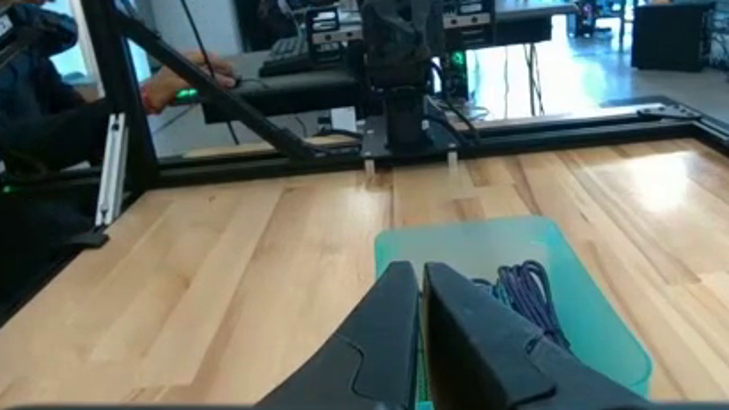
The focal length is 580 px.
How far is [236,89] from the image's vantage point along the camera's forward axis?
1.064 meters

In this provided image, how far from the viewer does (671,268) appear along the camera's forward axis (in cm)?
45.1

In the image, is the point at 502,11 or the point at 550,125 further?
the point at 502,11

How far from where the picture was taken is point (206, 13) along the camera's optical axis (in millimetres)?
4575

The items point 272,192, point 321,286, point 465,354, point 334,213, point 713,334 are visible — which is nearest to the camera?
point 465,354

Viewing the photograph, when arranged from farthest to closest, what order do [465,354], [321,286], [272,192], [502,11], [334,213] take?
[502,11]
[272,192]
[334,213]
[321,286]
[465,354]

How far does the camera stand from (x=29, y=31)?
2.365 ft

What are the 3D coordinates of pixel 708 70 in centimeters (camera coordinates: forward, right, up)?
(422.6, 257.8, 101.0)

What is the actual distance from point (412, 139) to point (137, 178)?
37.3 cm

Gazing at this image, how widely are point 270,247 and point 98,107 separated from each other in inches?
14.52

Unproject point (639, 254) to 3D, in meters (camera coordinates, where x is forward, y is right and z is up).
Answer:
(0.478, 0.229, -0.041)

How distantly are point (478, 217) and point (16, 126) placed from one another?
622mm

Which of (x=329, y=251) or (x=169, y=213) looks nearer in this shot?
(x=329, y=251)

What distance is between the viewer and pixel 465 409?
0.079m

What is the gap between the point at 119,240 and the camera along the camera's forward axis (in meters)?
0.635

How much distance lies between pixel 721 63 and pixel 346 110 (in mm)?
4203

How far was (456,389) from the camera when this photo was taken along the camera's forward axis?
84mm

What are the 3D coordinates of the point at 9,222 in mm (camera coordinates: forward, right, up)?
(759, -468, -23)

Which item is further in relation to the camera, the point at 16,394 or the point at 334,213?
the point at 334,213

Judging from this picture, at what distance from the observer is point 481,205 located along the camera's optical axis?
2.011 ft

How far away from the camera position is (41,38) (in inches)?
29.38

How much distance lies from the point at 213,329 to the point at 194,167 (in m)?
0.406

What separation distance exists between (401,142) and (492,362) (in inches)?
27.16
